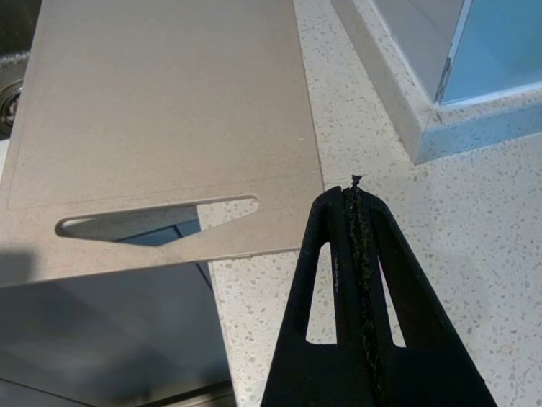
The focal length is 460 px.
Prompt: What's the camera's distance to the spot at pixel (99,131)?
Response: ~412 mm

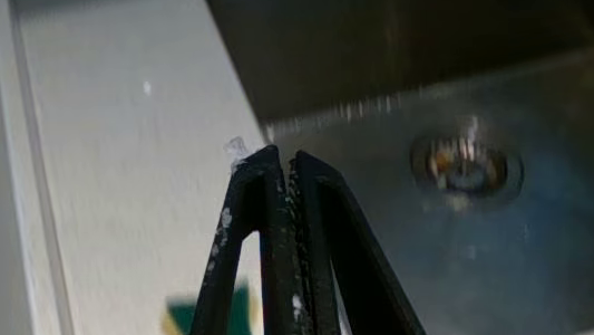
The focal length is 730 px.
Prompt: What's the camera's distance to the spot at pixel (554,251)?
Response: ~720 mm

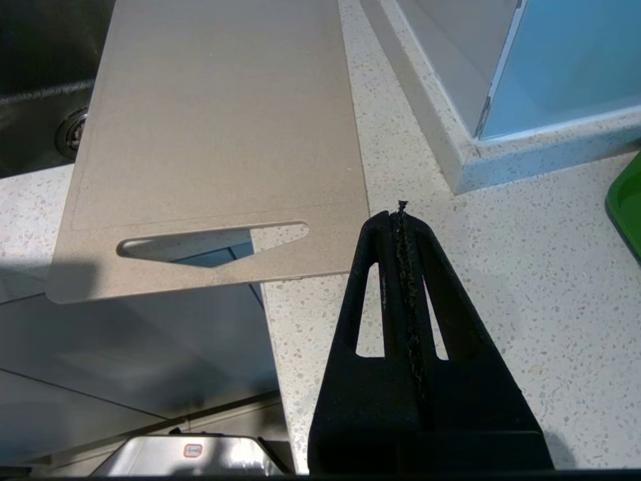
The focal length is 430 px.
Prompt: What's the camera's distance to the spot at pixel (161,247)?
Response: ~370 mm

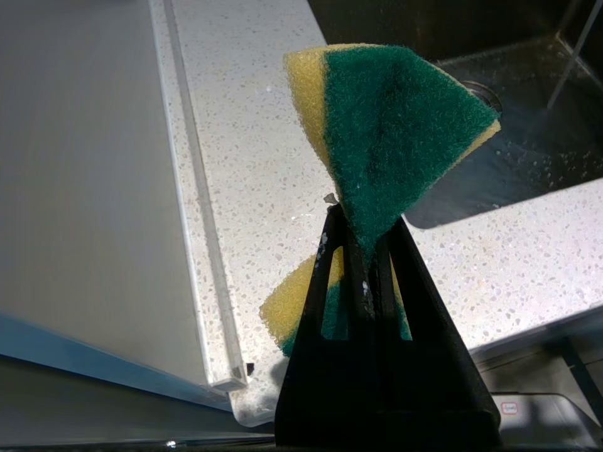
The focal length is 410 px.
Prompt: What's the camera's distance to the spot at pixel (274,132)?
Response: ~399 mm

